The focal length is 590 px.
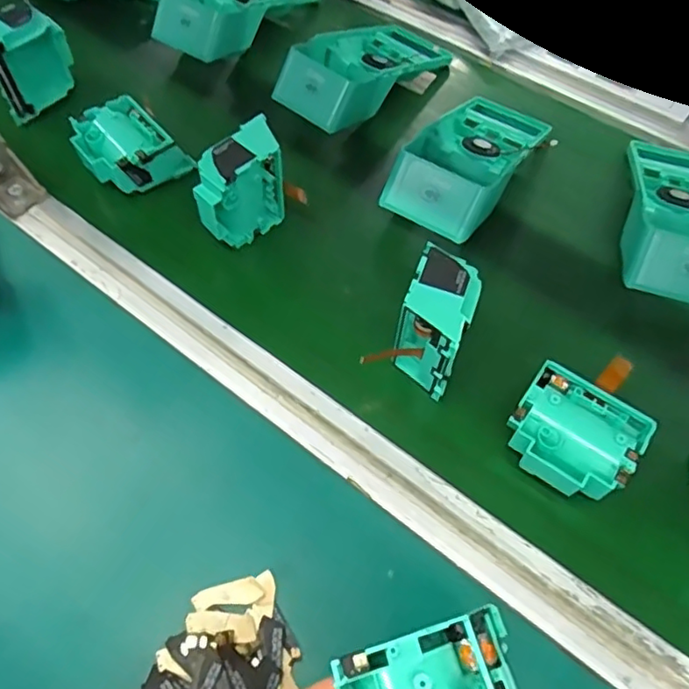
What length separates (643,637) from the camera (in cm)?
32.6

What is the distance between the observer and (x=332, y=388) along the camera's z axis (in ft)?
1.43

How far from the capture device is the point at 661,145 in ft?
1.82

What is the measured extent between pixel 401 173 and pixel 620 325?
20.0 cm

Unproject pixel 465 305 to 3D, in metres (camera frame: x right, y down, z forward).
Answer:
(0.074, -0.024, 0.361)

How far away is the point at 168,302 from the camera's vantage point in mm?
440

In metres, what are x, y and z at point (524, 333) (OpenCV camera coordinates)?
(0.131, -0.008, 0.431)

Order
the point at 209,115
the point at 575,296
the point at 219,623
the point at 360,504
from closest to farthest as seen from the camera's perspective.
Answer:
the point at 219,623, the point at 360,504, the point at 575,296, the point at 209,115

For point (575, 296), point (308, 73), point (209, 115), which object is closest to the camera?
point (575, 296)

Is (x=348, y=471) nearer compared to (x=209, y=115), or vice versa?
(x=348, y=471)

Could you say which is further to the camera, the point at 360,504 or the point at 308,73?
the point at 308,73

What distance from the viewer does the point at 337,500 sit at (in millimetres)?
360

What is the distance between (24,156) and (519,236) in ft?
1.47

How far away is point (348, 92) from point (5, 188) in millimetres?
294

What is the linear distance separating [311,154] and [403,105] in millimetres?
107

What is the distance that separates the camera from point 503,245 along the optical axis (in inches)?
19.07

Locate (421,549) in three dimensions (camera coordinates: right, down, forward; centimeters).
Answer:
(4.5, 11.9, 34.4)

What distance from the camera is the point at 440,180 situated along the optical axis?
1.478 ft

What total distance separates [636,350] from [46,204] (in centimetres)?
47.4

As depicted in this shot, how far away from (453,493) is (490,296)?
0.519 feet

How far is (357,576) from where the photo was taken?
0.34 m

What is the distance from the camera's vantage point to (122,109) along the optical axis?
19.76 inches

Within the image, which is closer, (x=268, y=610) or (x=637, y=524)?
(x=268, y=610)
